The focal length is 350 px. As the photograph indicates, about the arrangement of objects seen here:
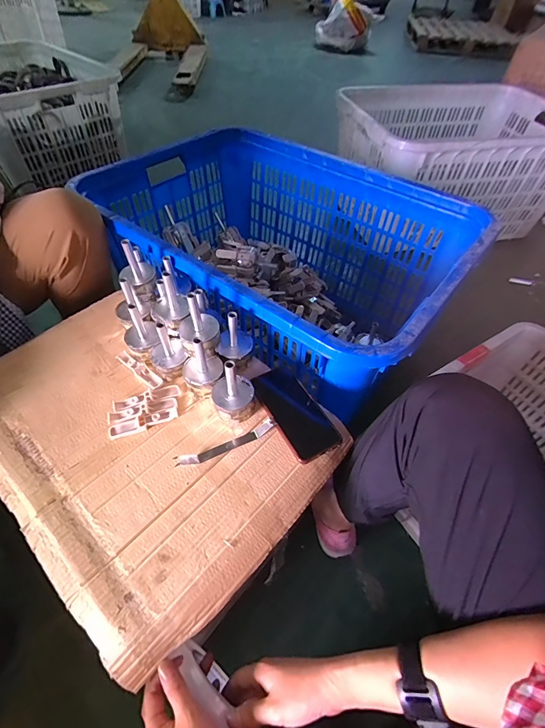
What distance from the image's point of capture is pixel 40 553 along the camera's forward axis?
0.423m

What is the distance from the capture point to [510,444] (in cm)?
34.3

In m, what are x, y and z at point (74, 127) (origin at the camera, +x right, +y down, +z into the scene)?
(-0.787, -0.940, 1.413)

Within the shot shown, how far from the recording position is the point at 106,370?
0.599 meters

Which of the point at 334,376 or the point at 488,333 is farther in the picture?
the point at 488,333

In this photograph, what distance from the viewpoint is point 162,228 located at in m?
1.038

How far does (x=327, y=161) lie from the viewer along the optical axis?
94.0 centimetres

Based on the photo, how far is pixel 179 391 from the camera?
57.3 centimetres

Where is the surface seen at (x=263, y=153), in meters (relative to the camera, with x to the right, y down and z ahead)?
(-0.027, -0.618, 1.040)

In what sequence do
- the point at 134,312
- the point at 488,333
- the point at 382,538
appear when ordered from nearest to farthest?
the point at 134,312
the point at 382,538
the point at 488,333

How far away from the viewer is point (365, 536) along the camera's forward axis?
714 millimetres

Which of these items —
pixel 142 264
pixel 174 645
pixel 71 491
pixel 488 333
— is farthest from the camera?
pixel 488 333

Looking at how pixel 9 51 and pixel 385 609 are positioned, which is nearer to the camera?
pixel 385 609

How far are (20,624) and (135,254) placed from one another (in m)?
0.656

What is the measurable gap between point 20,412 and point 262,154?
92.3 centimetres

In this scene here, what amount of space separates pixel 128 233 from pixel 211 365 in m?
0.331

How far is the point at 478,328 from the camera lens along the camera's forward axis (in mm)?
1171

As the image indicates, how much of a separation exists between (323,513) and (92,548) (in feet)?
1.297

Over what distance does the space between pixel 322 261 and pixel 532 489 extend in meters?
0.945

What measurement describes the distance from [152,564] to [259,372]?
315 millimetres

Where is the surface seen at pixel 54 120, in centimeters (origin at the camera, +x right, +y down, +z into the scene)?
(-82.8, -92.5, 134.8)

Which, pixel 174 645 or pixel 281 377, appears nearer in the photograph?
pixel 174 645

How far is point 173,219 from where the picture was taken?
105.4 cm
